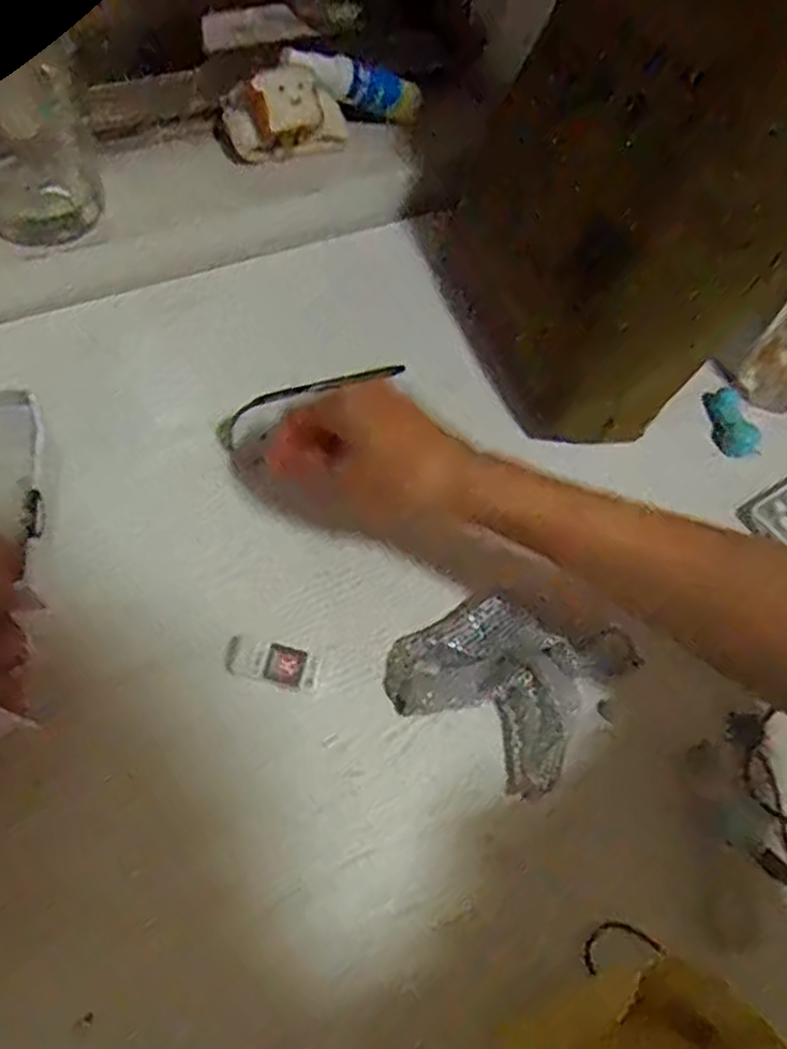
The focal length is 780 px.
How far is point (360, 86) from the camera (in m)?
0.607
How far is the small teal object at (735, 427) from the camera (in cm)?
56.0
